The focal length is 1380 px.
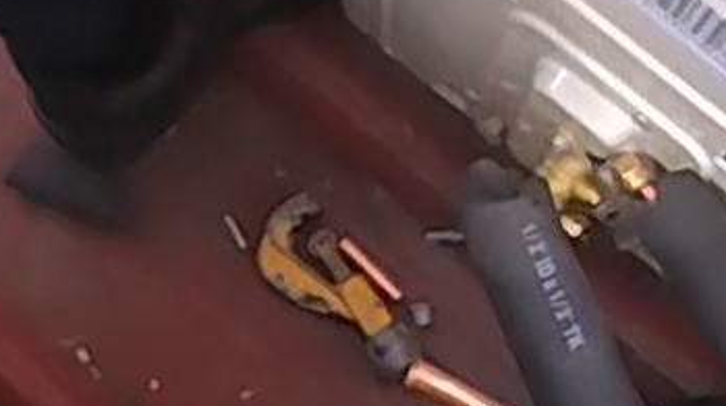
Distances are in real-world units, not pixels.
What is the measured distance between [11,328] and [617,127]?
18.87 inches

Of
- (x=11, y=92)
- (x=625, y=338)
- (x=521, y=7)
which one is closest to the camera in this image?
(x=521, y=7)

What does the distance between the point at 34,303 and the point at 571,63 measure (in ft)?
1.535

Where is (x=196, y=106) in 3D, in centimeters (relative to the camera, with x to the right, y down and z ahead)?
(-10.9, -6.3, 91.4)

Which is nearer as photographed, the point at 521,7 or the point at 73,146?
the point at 521,7

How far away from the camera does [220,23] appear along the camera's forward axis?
0.896 metres

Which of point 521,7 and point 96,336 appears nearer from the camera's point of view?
point 521,7

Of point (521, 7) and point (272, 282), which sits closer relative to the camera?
point (521, 7)

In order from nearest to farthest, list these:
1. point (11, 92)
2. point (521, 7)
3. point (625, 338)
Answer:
1. point (521, 7)
2. point (625, 338)
3. point (11, 92)

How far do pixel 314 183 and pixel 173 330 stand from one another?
132 mm

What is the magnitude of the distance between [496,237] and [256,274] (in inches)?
15.15

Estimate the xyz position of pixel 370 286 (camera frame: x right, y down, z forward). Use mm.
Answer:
(5, 53, 874)

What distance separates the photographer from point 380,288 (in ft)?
2.869

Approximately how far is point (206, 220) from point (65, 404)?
148mm

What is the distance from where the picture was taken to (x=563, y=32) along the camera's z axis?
0.543 metres

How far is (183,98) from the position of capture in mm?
913

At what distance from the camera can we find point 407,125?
2.931 ft

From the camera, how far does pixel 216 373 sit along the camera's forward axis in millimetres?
881

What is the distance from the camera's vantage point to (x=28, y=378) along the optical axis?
87.8cm

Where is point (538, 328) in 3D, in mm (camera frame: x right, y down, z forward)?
(68, 49, 534)

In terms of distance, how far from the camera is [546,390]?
1.782 ft

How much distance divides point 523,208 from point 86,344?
0.439 m

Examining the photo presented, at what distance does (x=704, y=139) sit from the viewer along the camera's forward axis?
0.530 m
